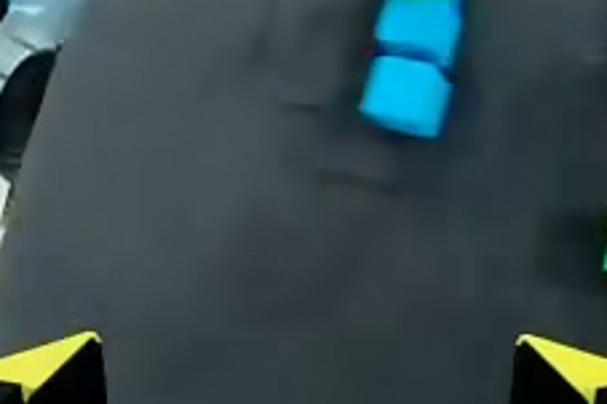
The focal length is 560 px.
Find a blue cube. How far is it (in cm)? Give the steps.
Location: (405, 97)
Endpoints: (368, 85), (445, 106)
Size in the image = sqrt((445 - 368)^2 + (106 - 85)^2) = 80 px
Real size: about 4.0 cm
Distance from the camera = focal length * real size / size in the image = 560 * 4.0 / 80 = 28.0 cm
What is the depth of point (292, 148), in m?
0.33
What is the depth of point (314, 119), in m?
0.32
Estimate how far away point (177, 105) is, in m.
0.38
